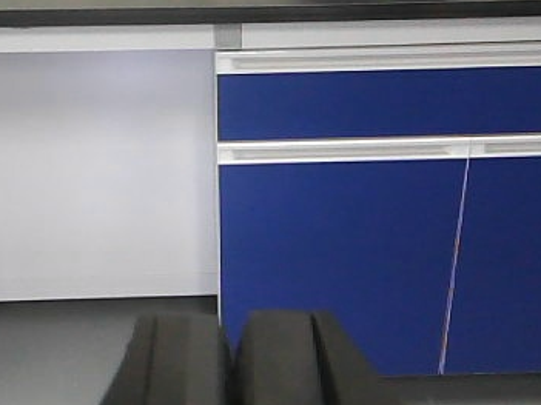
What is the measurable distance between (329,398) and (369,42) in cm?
103.4

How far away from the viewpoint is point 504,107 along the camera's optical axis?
116.0cm

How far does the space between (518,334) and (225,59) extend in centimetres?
70.4

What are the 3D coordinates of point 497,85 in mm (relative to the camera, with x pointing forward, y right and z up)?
(1142, 334, 174)

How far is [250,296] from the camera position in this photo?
128.1 cm

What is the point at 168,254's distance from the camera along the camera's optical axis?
1646 mm

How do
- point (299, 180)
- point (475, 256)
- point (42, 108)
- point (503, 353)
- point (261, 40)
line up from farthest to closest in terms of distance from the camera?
point (42, 108)
point (503, 353)
point (475, 256)
point (299, 180)
point (261, 40)

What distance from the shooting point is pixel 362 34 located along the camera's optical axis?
108.3cm

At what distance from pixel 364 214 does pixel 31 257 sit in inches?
30.83

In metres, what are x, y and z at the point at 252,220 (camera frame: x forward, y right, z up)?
(1.215, -0.030, -0.029)

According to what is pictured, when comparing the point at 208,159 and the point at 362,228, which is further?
the point at 208,159

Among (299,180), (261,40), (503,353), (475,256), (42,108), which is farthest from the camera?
(42,108)

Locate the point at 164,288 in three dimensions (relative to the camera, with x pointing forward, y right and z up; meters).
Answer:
(1.683, -0.235, -0.191)

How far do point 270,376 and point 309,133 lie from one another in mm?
1064

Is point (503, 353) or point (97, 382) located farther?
point (97, 382)

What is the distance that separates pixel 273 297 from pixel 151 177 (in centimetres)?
42.5

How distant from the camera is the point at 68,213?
1587 mm

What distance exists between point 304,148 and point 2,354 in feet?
2.65

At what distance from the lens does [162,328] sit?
0.11 m

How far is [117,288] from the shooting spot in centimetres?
167.7

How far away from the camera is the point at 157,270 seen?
1.66 meters

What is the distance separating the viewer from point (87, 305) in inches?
66.74

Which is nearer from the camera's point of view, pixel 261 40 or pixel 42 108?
pixel 261 40
